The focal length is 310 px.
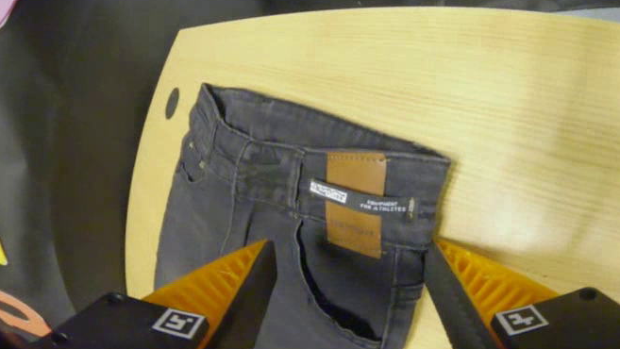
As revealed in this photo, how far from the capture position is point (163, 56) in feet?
1.787

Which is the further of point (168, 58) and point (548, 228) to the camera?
point (168, 58)

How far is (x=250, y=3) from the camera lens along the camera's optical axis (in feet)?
1.834

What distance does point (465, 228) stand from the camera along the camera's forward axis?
14.3cm

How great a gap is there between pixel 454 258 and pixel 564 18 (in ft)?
0.529

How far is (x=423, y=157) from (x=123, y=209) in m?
0.694

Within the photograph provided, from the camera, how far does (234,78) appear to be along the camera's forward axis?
0.309 m

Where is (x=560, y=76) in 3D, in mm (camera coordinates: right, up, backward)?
(128, 51, -107)

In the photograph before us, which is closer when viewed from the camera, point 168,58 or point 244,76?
point 244,76

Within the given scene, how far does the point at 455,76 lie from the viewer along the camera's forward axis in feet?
0.487

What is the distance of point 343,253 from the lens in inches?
7.26

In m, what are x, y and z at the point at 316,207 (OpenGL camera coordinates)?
(0.004, -0.025, -0.199)

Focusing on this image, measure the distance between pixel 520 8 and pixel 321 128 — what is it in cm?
92.1

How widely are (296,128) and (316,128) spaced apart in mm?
19

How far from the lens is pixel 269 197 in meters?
0.233

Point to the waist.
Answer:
[317,152]

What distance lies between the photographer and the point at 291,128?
221 millimetres

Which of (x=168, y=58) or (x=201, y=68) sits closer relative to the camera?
(x=201, y=68)
